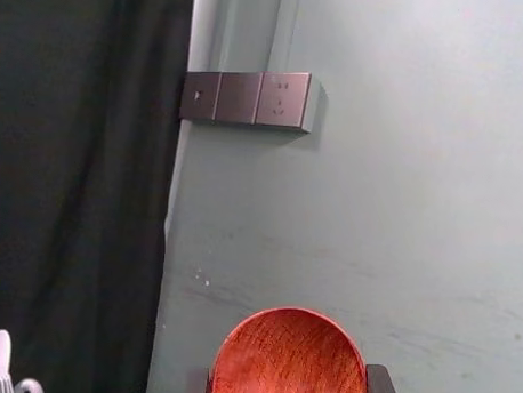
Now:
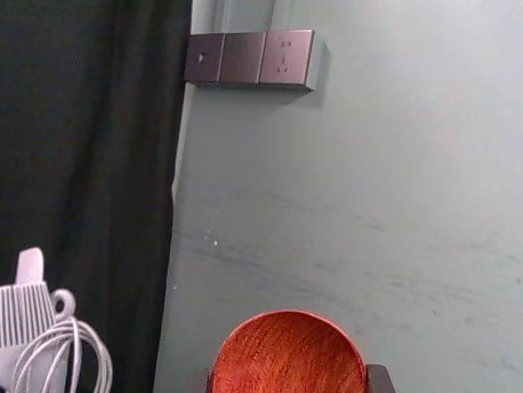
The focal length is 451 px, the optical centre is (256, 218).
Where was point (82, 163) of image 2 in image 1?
[73, 199]
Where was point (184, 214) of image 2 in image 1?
[176, 251]
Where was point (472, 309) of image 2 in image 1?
[469, 364]
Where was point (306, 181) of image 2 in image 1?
[301, 224]
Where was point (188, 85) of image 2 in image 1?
[184, 121]
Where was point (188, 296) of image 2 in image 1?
[178, 336]
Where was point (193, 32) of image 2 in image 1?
[190, 69]
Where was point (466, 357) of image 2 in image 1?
out of view
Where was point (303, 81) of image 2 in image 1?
[299, 124]
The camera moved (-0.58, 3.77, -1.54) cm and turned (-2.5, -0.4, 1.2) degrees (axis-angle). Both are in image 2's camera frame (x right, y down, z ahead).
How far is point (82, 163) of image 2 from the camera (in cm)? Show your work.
In image 1: (73, 199)
Lens distortion: small
With the camera's turn undone = (73, 199) rotated by (2.5, 0.4, -1.2) degrees = (76, 183)
Disparity in y = 183 - 163 = 20 px
Pixels from centre = 183 - 218 = -35 px
Depth = (focal length * move down - pixels from centre * move ahead) / disparity = (451 * 3.77 - (-35) * (-1.54)) / 20 = (1700.27 - 53.9) / 20 = 1646.37 / 20 = 82.3 cm
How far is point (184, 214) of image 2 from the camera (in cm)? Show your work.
In image 1: (176, 251)
Lens distortion: small
With the camera's turn undone = (176, 251) rotated by (2.5, 0.4, -1.2) degrees = (180, 233)
Disparity in y = 233 - 214 = 19 px
Pixels from centre = 233 - 218 = 15 px
Depth = (focal length * move down - pixels from centre * move ahead) / disparity = (451 * 3.77 - 15 * (-1.54)) / 19 = (1700.27 - (-23.1)) / 19 = 1723.37 / 19 = 90.7 cm
